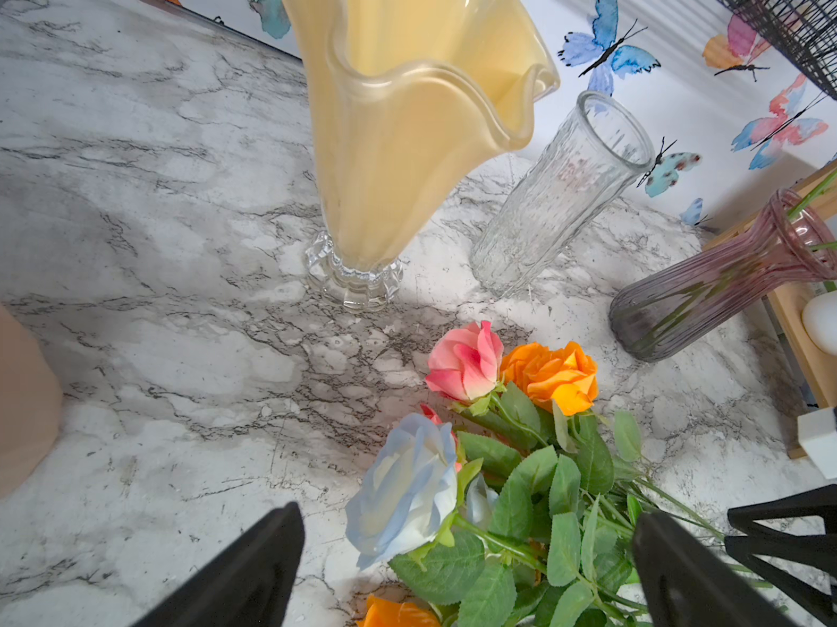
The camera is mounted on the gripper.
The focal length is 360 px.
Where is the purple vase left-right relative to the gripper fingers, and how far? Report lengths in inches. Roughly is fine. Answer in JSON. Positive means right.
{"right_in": 10}
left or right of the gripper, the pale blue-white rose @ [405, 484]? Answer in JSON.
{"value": "left"}
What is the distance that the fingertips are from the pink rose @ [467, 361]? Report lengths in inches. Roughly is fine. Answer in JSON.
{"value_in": 6}
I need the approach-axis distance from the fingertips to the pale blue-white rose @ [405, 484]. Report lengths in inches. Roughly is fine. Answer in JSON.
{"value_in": 3}
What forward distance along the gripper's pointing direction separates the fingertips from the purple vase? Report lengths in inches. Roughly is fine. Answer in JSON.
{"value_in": 11}
